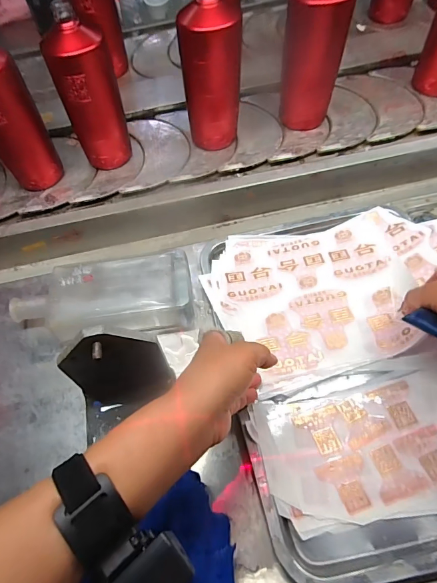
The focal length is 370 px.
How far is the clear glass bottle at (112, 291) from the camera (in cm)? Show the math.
Edge pixels: (9, 314), (191, 287)
Real span ≈ 23.0 cm
Apparent span = sqrt((191 - 9)^2 + (314 - 287)^2) = 184 px
Distance from the camera = focal length * real span / apparent span = 370 * 23.0 / 184 = 46.2 cm
